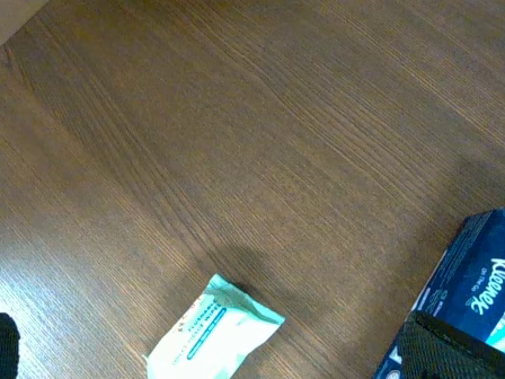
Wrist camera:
Prompt: Looking at the picture, would you say the pale green wipes pack is left or right of the long Kleenex tissue multipack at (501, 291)? Return JSON.
Response: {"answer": "left"}

Prompt: Would moving the gripper ahead by 11 cm carry its fingertips past the pale green wipes pack? Return JSON.
Response: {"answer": false}

